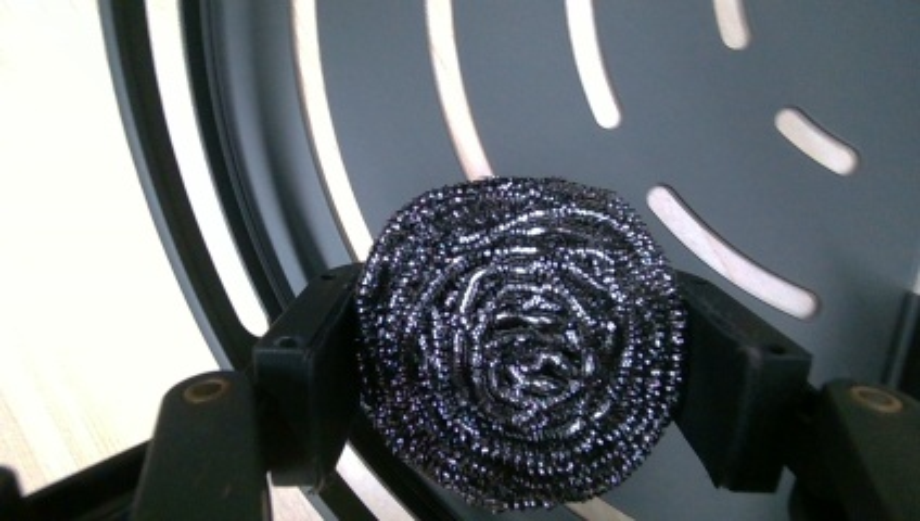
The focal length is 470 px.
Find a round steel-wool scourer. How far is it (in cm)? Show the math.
Pixel: (521, 315)
Opposite edges: (360, 349), (681, 337)
Span in pixels = √((681 − 360)² + (349 − 337)²) = 321 px
Actual span ≈ 4.8 cm
Distance from the camera = focal length × actual span ÷ span in pixels = 470 × 4.8 ÷ 321 = 7.0 cm
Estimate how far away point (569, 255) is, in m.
0.066
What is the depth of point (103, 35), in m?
0.148
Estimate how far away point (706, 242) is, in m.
0.135
